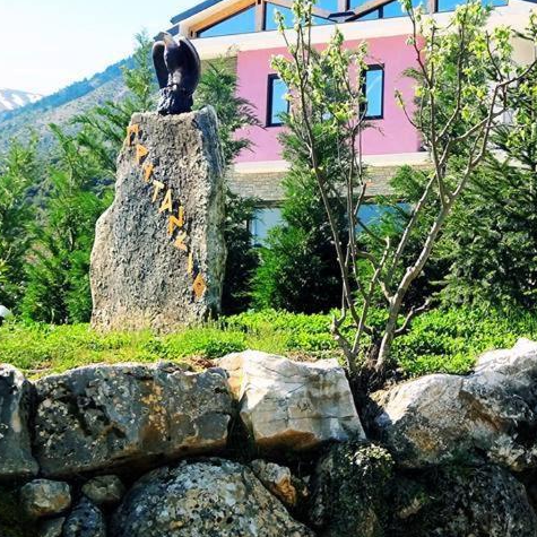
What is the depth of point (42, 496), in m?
5.496
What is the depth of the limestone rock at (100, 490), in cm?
578.5
